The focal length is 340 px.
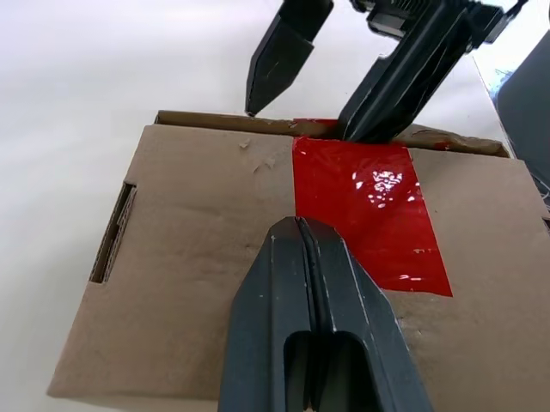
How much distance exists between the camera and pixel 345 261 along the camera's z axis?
2.71 inches

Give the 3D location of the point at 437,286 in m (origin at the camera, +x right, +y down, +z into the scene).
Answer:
(0.047, 0.023, 0.097)

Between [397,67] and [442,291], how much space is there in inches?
3.15

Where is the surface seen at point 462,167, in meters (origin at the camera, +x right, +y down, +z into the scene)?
(0.069, -0.015, 0.124)

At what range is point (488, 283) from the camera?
100 mm

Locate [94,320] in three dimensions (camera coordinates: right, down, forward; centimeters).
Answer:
(-4.6, 2.9, 8.6)

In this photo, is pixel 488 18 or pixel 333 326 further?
pixel 488 18

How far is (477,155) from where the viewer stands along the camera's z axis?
0.129m

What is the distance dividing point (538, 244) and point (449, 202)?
3.0 centimetres

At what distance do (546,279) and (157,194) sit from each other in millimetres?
123

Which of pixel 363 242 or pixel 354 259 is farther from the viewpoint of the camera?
pixel 363 242

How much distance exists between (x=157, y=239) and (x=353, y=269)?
59 mm

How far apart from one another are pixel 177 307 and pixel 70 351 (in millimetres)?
27

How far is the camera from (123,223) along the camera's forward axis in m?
0.101

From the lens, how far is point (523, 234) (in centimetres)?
11.1

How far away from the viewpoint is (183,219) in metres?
0.103

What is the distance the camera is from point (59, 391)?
77 millimetres

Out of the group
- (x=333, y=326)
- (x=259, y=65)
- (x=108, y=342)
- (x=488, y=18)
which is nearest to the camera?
(x=333, y=326)

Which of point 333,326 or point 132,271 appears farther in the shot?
point 132,271

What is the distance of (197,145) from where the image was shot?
4.75 inches

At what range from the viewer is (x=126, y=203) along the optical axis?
0.106 metres

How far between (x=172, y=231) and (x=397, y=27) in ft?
0.393

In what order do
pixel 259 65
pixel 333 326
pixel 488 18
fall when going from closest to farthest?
pixel 333 326
pixel 488 18
pixel 259 65
